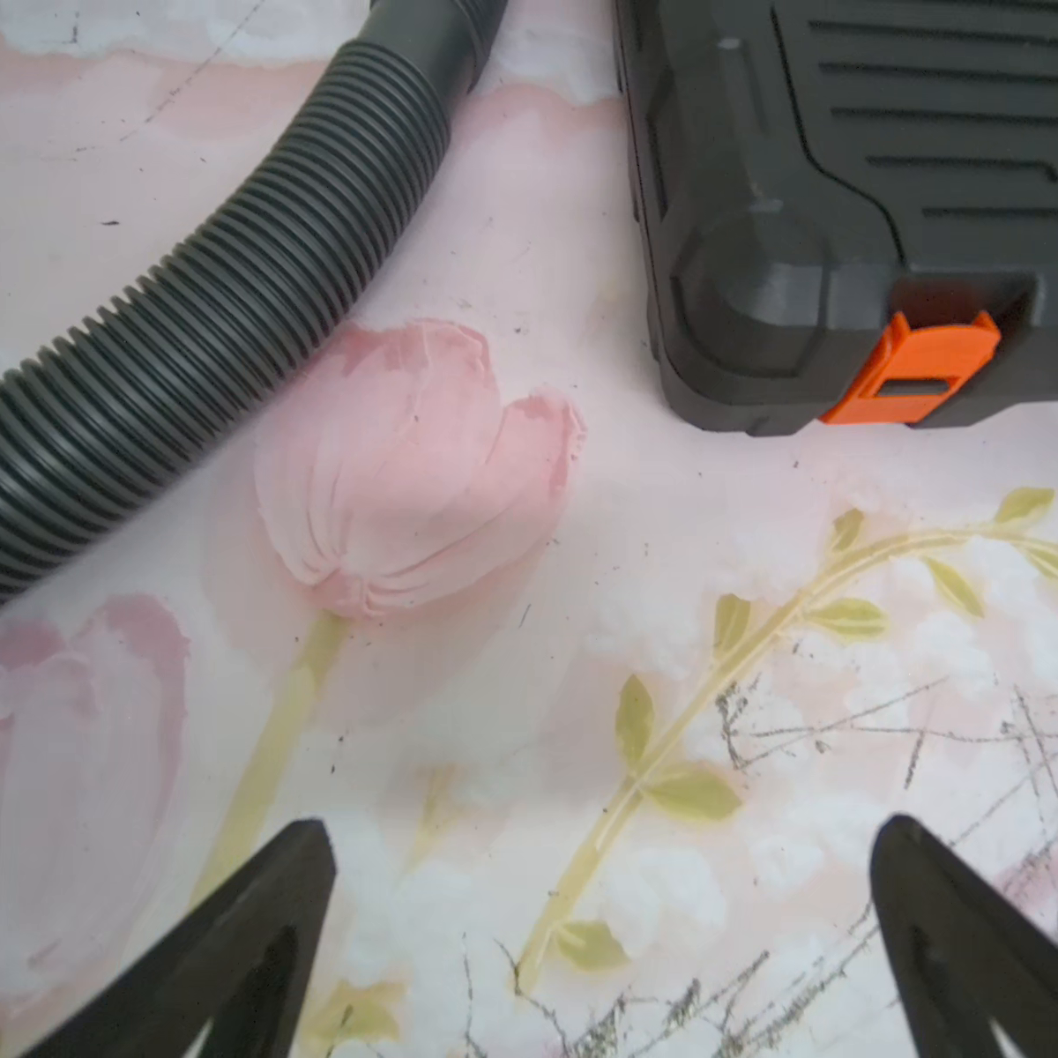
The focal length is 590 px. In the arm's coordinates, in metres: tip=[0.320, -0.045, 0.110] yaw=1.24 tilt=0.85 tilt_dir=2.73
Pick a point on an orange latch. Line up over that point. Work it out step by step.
Orange latch: pixel (911, 369)
Going straight down, the gripper lands at: (575, 813)
Error right in the picture ≈ 0.096 m
Error up in the picture ≈ 0.114 m
Picture right, in the arm's axes = (cos(yaw), sin(yaw)) = (cos(1.24), sin(1.24)) = (0.325, 0.946)
Picture up, in the arm's axes = (-sin(yaw), cos(yaw)) = (-0.946, 0.325)
Move = error right · picture right + error up · picture up = 0.096 · (0.325, 0.946) + 0.114 · (-0.946, 0.325) = (-0.077, 0.128) m
Goal = tip + move = (0.320, -0.045) + (-0.077, 0.128) = (0.243, 0.083) m
Length of the move = √((-0.077)² + 0.128²) = 0.149 m
Lined up before moving (within 0.02 m)? 0.149 ≥ 0.02, so no
